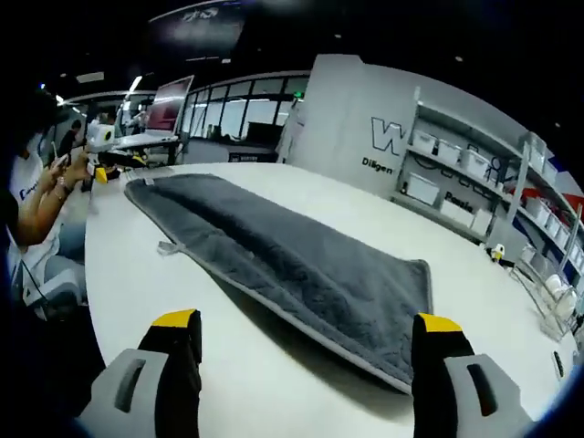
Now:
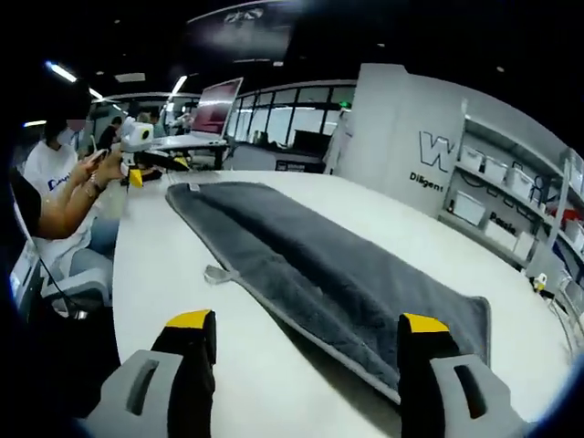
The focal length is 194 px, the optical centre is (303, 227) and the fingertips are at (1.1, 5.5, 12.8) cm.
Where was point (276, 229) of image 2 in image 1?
[217, 208]
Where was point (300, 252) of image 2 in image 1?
[238, 226]
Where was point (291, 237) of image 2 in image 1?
[230, 214]
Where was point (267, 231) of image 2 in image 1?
[210, 210]
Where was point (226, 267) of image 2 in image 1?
[175, 241]
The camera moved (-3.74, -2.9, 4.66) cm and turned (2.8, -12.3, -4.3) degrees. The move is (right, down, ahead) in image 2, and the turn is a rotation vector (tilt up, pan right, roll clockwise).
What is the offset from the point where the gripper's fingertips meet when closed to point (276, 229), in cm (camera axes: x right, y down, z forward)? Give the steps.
Match in image 1: (217, 208)
Lens distortion: too large to triangulate
Depth ≈ 33.7 cm
Right of the camera = (x - centre x) × depth / focal length = (276 - 303) × 33.7 / 194 = -4.7 cm
Down from the camera = (y - centre y) × depth / focal length = (229 - 227) × 33.7 / 194 = 0.3 cm
Offset = (right, down, depth) - fingertips = (-4.7, 0.3, 33.7) - (1.1, 5.5, 12.8) = (-5.8, -5.2, 20.9) cm
Is that point where the fingertips would close? no
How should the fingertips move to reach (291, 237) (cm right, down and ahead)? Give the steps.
Match in image 1: (230, 214)
Lens distortion: small
Without the rotation = (230, 214) rotated by (-2.8, 12.3, 4.3) degrees = (275, 220)
Parallax in y = 220 - 237 = -17 px
Pixels from centre = 220 - 227 = -7 px
Depth = (focal length × move down - pixels from centre × move ahead) / parallax = (194 × (-2.9) - (-7) × 4.66) / (-17) = (-562.6 - (-32.62)) / (-17) = -529.98 / (-17) = 31.2 cm
Right of the camera = (x - centre x) × depth / focal length = (291 - 303) × 31.2 / 194 = -1.9 cm
Down from the camera = (y - centre y) × depth / focal length = (237 - 227) × 31.2 / 194 = 1.6 cm
Offset = (right, down, depth) - fingertips = (-1.9, 1.6, 31.2) - (1.1, 5.5, 12.8) = (-3.0, -3.9, 18.4) cm
Is that point where the fingertips would close? no
